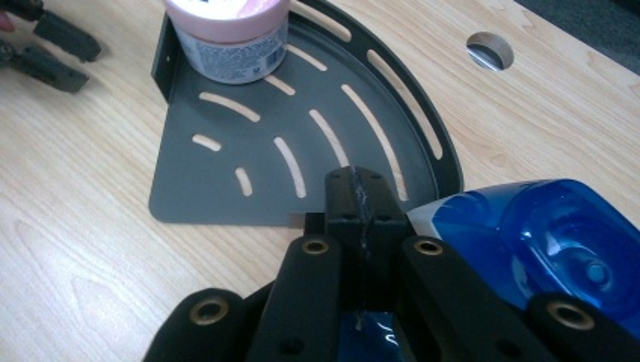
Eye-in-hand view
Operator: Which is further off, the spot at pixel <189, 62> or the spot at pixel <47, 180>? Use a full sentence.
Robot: Measured from the camera, the farther of the spot at pixel <189, 62> and the spot at pixel <47, 180> is the spot at pixel <189, 62>.
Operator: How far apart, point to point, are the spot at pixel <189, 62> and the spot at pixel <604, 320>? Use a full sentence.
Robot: A string stretched from the spot at pixel <189, 62> to the spot at pixel <604, 320> would measure 30.2 cm.
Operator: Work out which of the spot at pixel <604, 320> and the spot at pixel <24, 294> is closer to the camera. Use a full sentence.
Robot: Between the spot at pixel <24, 294> and the spot at pixel <604, 320>, the nearer to the camera turns out to be the spot at pixel <604, 320>.
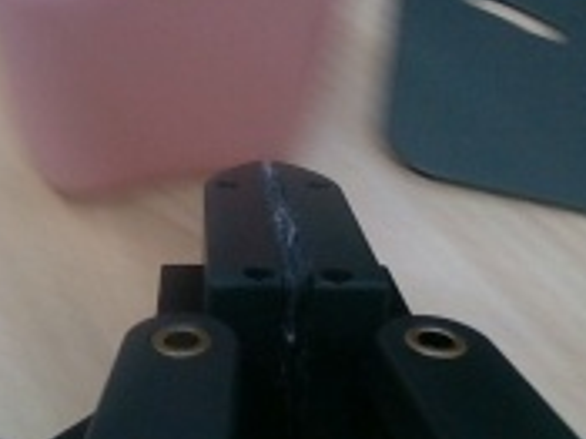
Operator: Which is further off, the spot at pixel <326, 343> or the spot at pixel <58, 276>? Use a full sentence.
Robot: Measured from the camera, the farther of the spot at pixel <326, 343> and the spot at pixel <58, 276> is the spot at pixel <58, 276>.
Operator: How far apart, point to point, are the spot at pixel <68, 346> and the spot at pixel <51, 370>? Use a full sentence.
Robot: A string stretched from the spot at pixel <68, 346> to the spot at pixel <51, 370> would measure 0.6 cm.
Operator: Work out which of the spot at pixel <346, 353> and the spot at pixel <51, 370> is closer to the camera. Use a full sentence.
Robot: Between the spot at pixel <51, 370> and the spot at pixel <346, 353>, the nearer to the camera turns out to be the spot at pixel <346, 353>.
